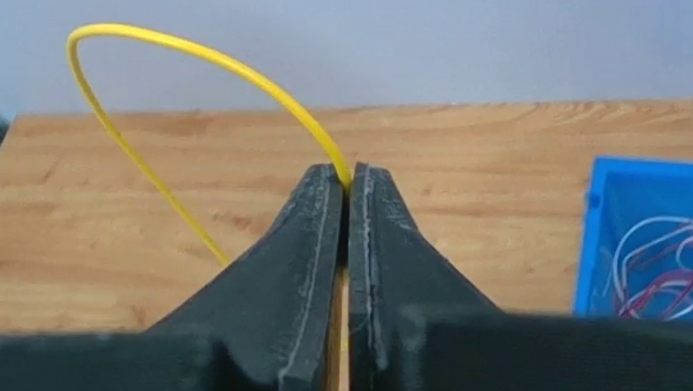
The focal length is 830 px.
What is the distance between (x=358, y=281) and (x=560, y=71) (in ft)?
2.22

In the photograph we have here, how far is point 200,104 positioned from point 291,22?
213 millimetres

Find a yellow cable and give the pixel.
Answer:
(210, 58)

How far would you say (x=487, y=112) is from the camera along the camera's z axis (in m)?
0.80

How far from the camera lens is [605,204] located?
0.59 meters

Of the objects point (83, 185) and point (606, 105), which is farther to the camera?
point (83, 185)

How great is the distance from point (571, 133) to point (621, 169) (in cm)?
16.4

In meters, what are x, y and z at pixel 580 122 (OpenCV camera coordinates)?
(0.214, -0.068, 0.754)

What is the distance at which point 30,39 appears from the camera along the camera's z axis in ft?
2.85

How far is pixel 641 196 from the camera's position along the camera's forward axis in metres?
0.61

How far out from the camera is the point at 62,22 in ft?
2.71

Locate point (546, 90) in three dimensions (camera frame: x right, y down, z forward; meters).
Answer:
(0.185, -0.098, 0.762)

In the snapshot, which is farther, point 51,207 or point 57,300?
point 51,207

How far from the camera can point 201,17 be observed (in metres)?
0.77

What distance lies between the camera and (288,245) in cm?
10.4

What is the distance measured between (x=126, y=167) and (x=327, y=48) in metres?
0.29

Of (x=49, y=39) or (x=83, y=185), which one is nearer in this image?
(x=49, y=39)

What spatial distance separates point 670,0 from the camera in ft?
2.05
